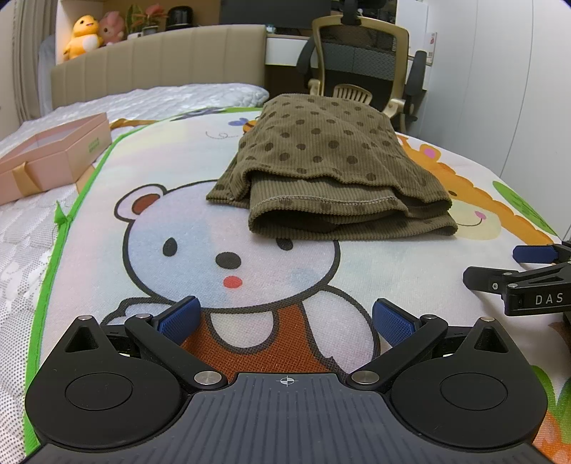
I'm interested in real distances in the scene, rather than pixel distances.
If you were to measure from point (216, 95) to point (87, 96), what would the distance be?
1058 millimetres

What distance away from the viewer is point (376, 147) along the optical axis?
0.781ft

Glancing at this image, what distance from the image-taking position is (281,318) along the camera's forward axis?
0.480 feet

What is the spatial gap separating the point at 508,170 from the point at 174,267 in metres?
0.993

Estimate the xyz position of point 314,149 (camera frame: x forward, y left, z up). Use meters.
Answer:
(0.229, -0.023, 0.077)

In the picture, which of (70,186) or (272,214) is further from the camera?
(70,186)

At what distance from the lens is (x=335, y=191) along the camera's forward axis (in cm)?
20.6

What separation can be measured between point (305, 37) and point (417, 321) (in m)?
1.376

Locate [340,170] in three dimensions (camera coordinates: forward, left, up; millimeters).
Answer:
(218, -43, 55)

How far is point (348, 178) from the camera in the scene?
0.695 ft

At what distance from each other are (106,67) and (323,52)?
1.163 metres

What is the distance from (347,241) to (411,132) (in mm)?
1485

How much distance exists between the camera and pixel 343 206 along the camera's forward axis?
0.654ft

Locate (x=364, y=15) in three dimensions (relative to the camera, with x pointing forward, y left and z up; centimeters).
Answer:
(127.1, -50.4, 147.0)

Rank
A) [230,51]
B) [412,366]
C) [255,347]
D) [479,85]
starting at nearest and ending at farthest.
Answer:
[412,366]
[255,347]
[479,85]
[230,51]

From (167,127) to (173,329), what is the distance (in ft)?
1.310

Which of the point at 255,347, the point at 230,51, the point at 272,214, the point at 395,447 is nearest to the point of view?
the point at 395,447

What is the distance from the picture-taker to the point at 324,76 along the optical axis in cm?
108.7

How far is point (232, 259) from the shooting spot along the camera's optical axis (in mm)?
180

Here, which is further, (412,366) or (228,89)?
(228,89)

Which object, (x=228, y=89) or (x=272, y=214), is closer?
(x=272, y=214)

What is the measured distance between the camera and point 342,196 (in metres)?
0.204

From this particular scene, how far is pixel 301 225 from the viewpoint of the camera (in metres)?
0.205
